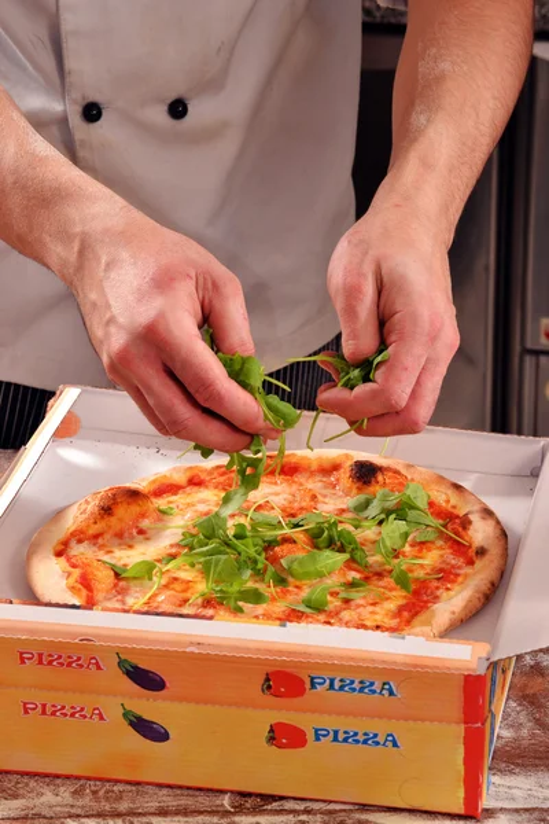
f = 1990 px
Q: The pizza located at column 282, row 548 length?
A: Probably 29.6cm.
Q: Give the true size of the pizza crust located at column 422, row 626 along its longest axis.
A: Approximately 28.9cm.
